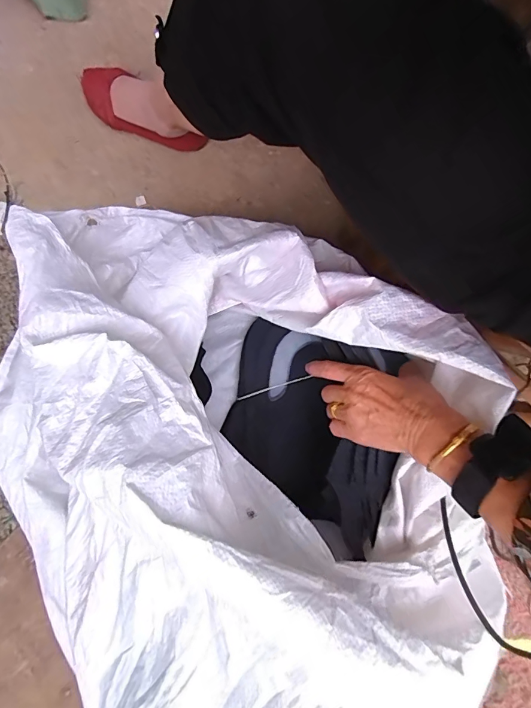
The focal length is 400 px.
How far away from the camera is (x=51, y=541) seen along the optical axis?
1.467 feet

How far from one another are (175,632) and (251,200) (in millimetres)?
571

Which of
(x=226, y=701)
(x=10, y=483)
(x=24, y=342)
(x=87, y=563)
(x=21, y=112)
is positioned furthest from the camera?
(x=21, y=112)

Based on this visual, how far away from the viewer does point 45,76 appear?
60.3cm

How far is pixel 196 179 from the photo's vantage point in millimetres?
629

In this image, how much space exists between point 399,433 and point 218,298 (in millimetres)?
254

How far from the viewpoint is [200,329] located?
0.455 m

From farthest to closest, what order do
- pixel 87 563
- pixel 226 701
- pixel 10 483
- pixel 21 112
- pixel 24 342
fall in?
1. pixel 21 112
2. pixel 10 483
3. pixel 87 563
4. pixel 24 342
5. pixel 226 701

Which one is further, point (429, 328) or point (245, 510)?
point (245, 510)

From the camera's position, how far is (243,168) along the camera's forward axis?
625 millimetres

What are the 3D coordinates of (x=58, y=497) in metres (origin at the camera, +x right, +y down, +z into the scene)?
(-0.243, 0.162, 0.470)

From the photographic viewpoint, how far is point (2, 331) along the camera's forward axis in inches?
23.37

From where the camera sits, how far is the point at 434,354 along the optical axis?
1.146 feet

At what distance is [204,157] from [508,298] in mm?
520

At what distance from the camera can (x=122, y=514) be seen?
1.012 ft

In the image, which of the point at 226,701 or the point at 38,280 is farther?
the point at 38,280

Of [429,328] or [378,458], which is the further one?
[378,458]

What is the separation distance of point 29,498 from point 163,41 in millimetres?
502

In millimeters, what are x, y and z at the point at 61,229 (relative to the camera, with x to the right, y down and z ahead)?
(-234, -146, 427)

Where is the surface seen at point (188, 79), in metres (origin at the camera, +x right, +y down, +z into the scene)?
(-0.069, -0.249, 0.326)

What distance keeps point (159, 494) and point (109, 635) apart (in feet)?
0.600

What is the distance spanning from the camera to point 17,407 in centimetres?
52.1

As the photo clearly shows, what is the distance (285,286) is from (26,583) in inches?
19.62
